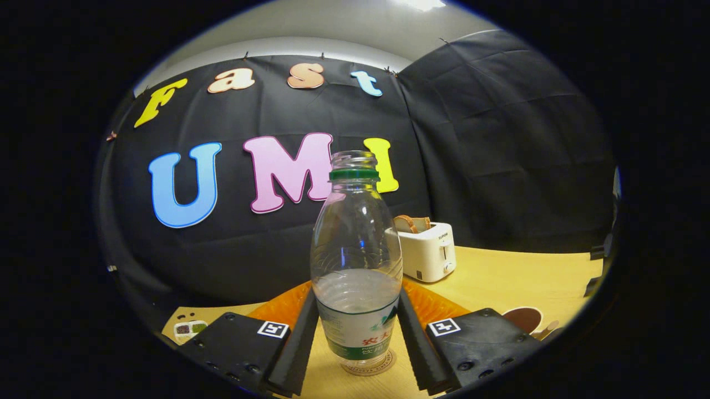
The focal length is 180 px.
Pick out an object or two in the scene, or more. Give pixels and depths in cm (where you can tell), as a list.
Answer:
- round coaster [369,366]
- white toaster [429,251]: 41.1 cm
- brown cup [525,318]
- bottle [356,260]: 9.3 cm

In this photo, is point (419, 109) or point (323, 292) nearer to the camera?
point (323, 292)

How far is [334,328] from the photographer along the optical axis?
0.097m

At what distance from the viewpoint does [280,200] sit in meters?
0.555

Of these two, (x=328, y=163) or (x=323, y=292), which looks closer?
(x=323, y=292)

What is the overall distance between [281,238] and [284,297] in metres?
0.483

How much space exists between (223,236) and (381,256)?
22.23 inches

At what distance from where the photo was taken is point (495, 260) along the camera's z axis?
0.425m

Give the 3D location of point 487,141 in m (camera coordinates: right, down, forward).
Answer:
(0.669, -0.394, 0.726)

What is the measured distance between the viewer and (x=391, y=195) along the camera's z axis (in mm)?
819

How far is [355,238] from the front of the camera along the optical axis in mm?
94

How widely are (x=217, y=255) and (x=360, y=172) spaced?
590 millimetres

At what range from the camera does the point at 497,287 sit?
29.5 cm

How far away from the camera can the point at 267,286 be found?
1.609 ft

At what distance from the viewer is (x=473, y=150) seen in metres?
0.803

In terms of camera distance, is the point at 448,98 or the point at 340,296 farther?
the point at 448,98

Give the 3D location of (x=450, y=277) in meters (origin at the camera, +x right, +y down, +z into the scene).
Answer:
(0.248, 0.225, 0.421)

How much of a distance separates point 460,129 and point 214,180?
1.180m
